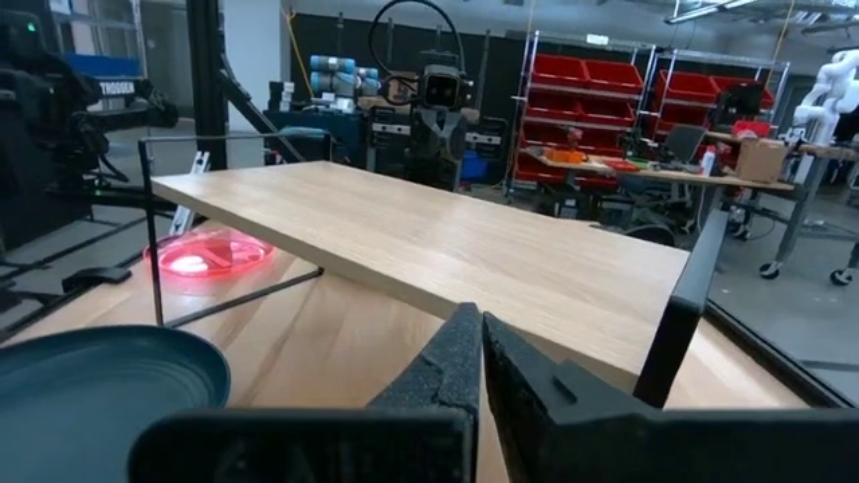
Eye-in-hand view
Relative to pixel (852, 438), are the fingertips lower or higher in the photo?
higher
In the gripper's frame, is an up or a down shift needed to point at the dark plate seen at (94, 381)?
down
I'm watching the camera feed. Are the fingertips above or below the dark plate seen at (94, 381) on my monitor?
above
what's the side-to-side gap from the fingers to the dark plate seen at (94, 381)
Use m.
left 0.259 m
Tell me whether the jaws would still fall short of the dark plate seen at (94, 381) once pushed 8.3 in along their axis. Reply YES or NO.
NO
